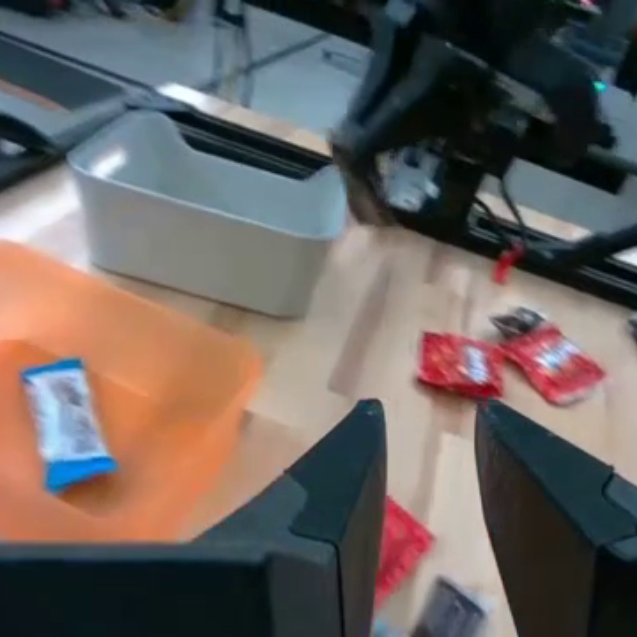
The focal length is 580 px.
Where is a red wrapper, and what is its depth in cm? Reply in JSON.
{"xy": [459, 361], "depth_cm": 45.4}
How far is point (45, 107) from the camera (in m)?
2.413
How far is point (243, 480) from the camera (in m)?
0.328
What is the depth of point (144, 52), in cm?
325.2
